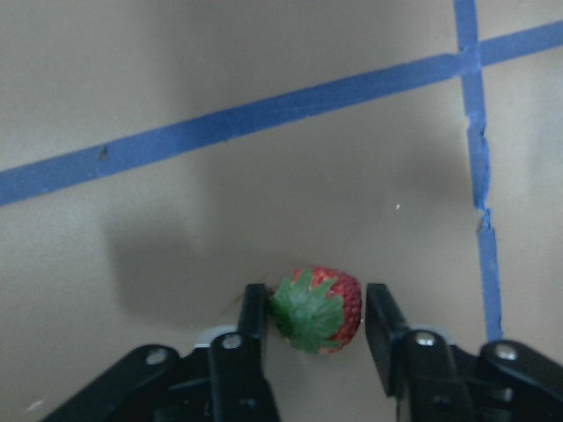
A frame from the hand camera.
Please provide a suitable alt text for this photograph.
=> A strawberry with green leaves sits between two black gripper fingers above a surface marked with blue tape.
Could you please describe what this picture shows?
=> The picture shows a red strawberry with a green leafy top between the black fingers of a gripper, with strips of blue tape crossing on the pale surface beyond.
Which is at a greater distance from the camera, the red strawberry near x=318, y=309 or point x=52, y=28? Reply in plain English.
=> From the camera's viewpoint, the farther of the red strawberry near x=318, y=309 and point x=52, y=28 is the red strawberry near x=318, y=309.
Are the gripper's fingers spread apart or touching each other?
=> The gripper's fingers are spread apart, with an object between them.
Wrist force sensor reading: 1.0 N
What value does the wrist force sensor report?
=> 1.0 N
